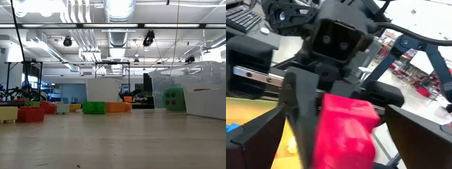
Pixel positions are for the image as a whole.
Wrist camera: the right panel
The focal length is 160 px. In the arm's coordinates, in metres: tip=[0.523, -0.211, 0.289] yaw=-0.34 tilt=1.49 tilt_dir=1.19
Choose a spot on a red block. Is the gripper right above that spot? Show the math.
Red block: at (346, 131)
Where the gripper would land: (336, 110)
Gap right in the image ≈ -0.001 m
Gap up in the image ≈ -0.029 m
Image right, in the arm's axes = (cos(yaw), sin(yaw)) = (cos(-0.34), sin(-0.34)) = (0.943, -0.333)
Image up, in the arm's axes = (-sin(yaw), cos(yaw)) = (0.333, 0.943)
Move = gap right × image right + gap up × image up = -0.001 × (0.943, -0.333) + (-0.029) × (0.333, 0.943) = (-0.011, -0.027) m
Target = tip + move = (0.523, -0.211) + (-0.011, -0.027) = (0.512, -0.238) m
Length of the move = √((-0.011)² + (-0.027)²) = 0.029 m
Lined up (within 0.02 m)? 0.029 ≥ 0.02, so no
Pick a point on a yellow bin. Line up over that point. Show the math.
Yellow bin: at (230, 115)
Where the gripper would land: (336, 110)
Gap right in the image ≈ -0.152 m
Gap up in the image ≈ 0.257 m, after correcting for the viewing angle (in raw pixels, the point is below the landing spot)
Image right, in the arm's axes = (cos(yaw), sin(yaw)) = (cos(-0.34), sin(-0.34)) = (0.943, -0.333)
Image up, in the arm's axes = (-sin(yaw), cos(yaw)) = (0.333, 0.943)
Move = gap right × image right + gap up × image up = -0.152 × (0.943, -0.333) + 0.257 × (0.333, 0.943) = (-0.058, 0.293) m
Target = tip + move = (0.523, -0.211) + (-0.058, 0.293) = (0.465, 0.082) m
Length of the move = √((-0.058)² + 0.293²) = 0.299 m
Already lined up (within 0.02 m)? 0.299 ≥ 0.02, so no
